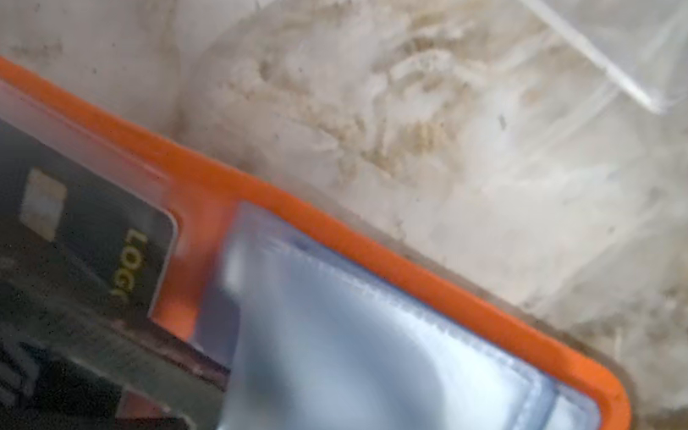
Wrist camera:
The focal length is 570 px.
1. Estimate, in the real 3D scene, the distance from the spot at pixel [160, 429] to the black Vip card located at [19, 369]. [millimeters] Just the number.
29
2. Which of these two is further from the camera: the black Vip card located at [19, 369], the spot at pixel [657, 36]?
black Vip card located at [19, 369]
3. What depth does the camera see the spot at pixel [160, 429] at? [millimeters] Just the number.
102
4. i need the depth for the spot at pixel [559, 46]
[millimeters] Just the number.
92
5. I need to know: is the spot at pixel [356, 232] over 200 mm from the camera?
no
